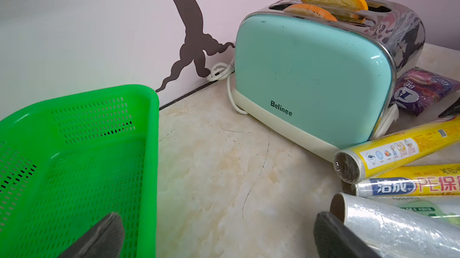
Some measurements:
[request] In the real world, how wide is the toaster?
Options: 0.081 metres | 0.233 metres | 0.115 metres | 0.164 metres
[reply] 0.233 metres
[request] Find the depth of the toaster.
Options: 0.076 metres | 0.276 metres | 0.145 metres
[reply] 0.276 metres
